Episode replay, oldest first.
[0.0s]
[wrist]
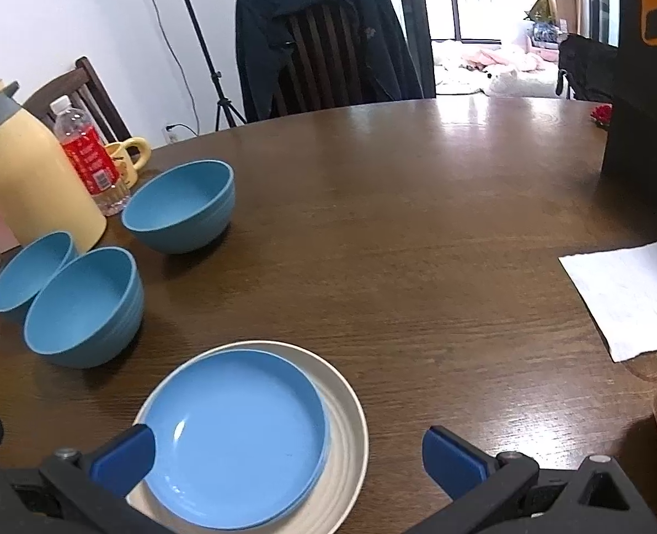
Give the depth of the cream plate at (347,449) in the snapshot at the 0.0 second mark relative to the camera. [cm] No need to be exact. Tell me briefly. Roughly 28 cm from the viewpoint.
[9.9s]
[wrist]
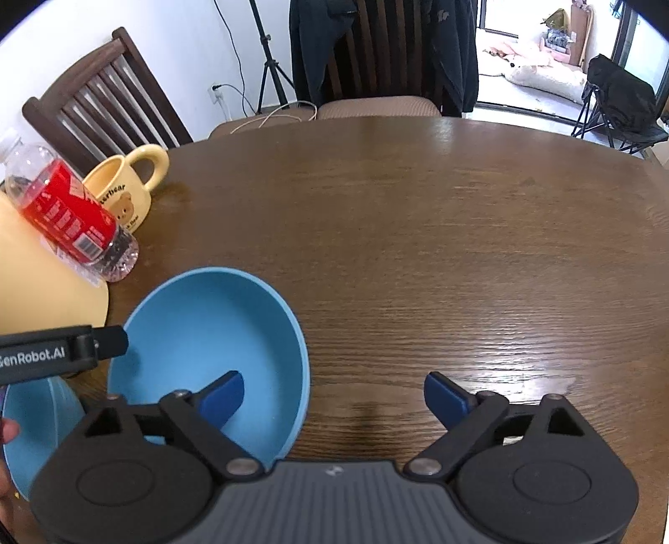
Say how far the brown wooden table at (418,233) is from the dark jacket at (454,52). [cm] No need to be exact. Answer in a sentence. It's about 81 cm.
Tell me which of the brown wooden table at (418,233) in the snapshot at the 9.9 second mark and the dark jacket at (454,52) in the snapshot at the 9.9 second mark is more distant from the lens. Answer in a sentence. The dark jacket lies farther out.
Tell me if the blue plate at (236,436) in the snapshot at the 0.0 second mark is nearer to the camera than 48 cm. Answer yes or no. yes
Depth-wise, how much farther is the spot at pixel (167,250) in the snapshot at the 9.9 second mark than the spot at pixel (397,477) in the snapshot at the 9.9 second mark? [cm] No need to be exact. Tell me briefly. 25 cm.
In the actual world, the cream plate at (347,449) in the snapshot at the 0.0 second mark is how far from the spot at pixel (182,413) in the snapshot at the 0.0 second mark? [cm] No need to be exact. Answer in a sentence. It's about 14 cm.
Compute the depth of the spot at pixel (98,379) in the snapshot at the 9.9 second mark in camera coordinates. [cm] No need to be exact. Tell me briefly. Around 25 cm.
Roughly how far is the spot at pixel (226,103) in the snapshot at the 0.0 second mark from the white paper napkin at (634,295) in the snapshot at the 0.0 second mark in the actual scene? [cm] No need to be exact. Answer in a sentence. I get 179 cm.
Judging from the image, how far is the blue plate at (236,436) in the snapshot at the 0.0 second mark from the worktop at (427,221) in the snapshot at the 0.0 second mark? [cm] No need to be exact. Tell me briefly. roughly 31 cm
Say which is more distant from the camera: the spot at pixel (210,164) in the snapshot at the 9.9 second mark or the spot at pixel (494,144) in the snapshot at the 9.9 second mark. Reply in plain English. Probably the spot at pixel (210,164) in the snapshot at the 9.9 second mark.
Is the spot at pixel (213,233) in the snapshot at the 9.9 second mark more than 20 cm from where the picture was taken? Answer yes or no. yes
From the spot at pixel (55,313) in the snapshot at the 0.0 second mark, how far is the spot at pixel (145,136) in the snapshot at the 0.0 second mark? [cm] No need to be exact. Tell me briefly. 128 cm or so.
